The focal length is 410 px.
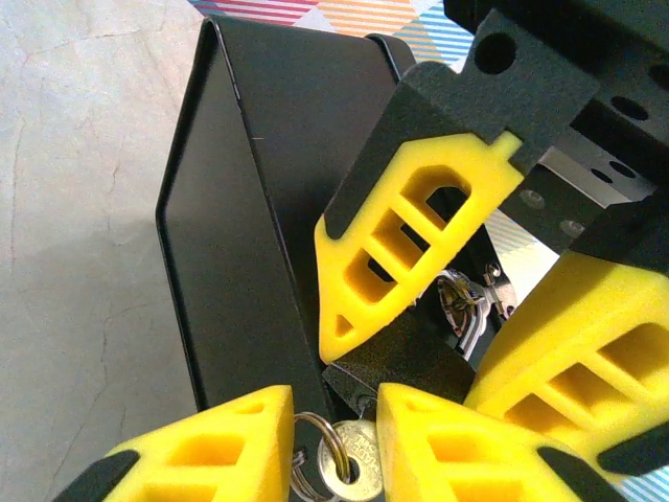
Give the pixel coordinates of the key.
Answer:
(356, 470)

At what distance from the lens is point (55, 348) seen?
0.202 m

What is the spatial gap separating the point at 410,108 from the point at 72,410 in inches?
8.49

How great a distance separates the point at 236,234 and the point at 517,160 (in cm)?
10.4

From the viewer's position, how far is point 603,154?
0.309 ft

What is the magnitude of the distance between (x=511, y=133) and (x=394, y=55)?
4.96 inches

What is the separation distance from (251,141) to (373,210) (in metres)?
0.061

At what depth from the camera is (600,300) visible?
0.067 metres

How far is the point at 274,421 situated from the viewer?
0.073 metres

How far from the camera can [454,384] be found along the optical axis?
3.91 inches

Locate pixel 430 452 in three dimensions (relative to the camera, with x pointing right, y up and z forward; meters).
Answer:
(0.015, -0.031, 0.063)

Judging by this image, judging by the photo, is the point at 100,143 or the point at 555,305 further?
the point at 100,143

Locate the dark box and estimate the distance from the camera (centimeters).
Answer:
(240, 209), 13.8 centimeters

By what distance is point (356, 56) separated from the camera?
0.158 metres

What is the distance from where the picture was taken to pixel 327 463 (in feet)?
0.300

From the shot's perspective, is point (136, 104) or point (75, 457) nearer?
point (75, 457)

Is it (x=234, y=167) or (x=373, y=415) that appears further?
(x=234, y=167)

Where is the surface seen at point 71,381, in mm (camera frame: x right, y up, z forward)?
(-128, -64, 202)

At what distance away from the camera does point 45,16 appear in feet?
0.867
